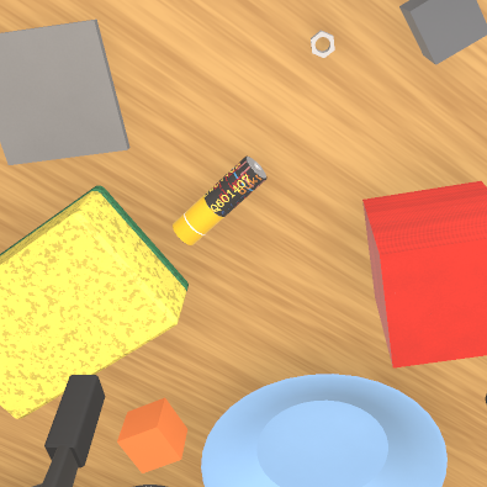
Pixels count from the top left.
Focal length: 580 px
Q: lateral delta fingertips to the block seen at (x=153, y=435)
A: Left by 7.6 centimetres
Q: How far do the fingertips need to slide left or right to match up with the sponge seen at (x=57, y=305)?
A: Left by 10.8 centimetres
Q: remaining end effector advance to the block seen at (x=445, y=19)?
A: 13.9 centimetres
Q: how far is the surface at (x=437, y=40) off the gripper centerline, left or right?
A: Right by 5.5 centimetres
